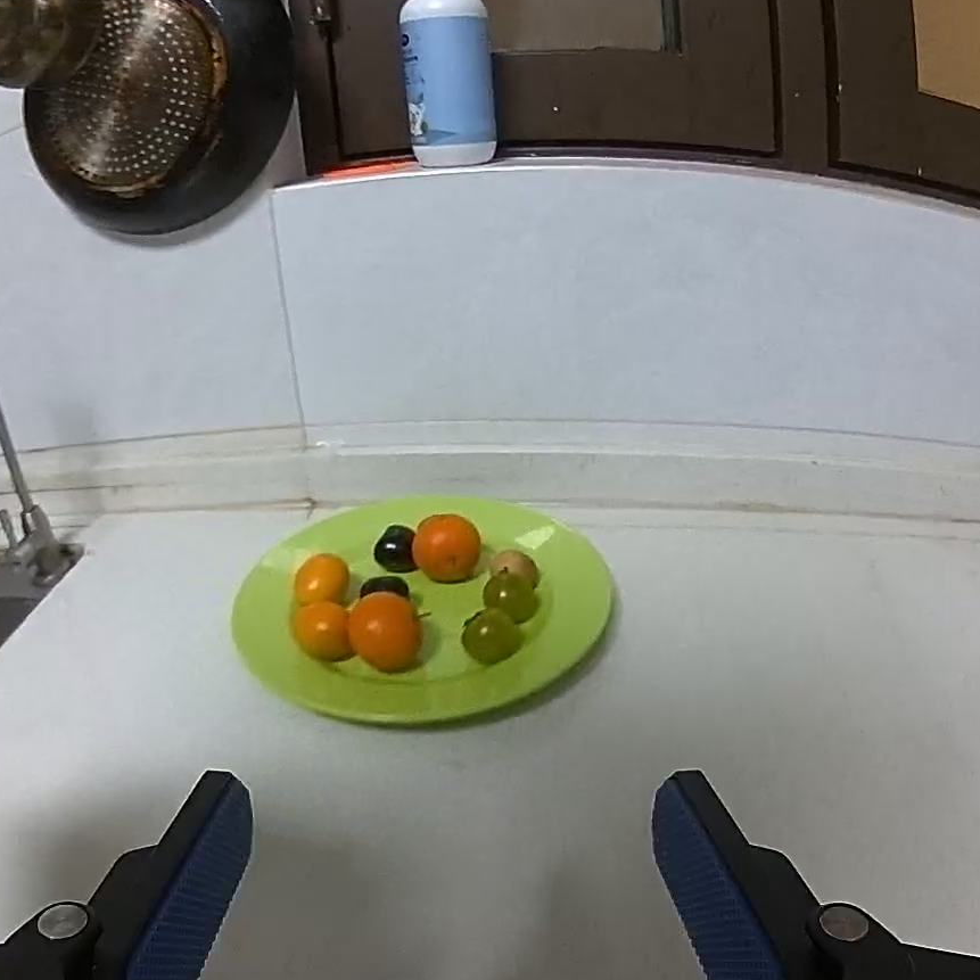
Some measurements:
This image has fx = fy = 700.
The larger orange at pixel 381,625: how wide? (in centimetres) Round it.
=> Somewhere near 4 cm.
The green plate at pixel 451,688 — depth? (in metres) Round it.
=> It's roughly 0.34 m from the lens.
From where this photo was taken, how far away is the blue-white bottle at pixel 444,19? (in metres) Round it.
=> The blue-white bottle at pixel 444,19 sits about 0.34 m away.
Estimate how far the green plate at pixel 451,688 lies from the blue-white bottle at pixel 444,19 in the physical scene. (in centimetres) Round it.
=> Best guess: 41 cm.
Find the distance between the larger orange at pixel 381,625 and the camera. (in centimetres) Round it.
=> I'd estimate 35 cm.
